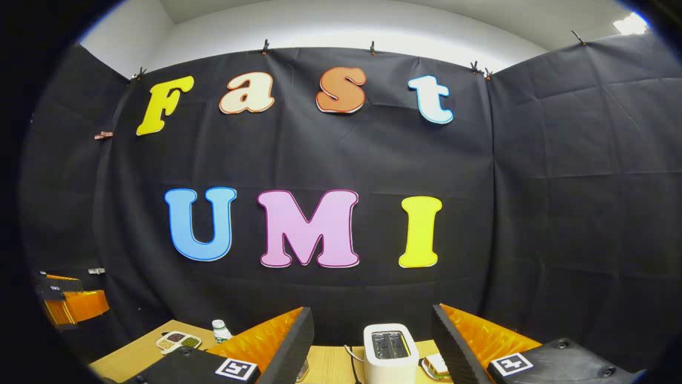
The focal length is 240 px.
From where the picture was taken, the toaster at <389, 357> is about 421 mm away.
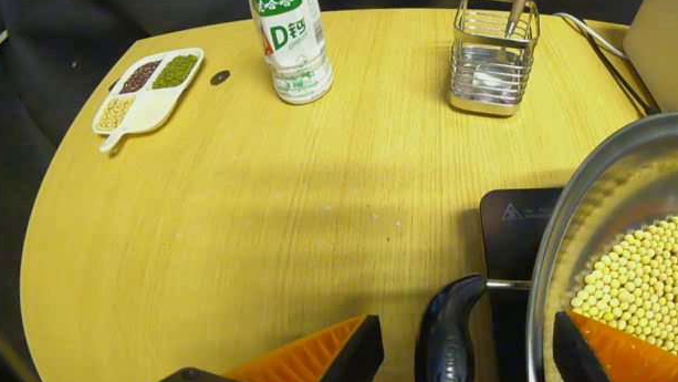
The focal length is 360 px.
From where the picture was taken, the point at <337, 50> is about 422 mm away.
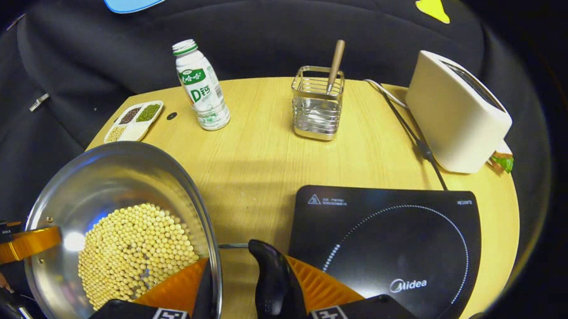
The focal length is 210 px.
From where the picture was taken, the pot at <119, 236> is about 153 mm away.
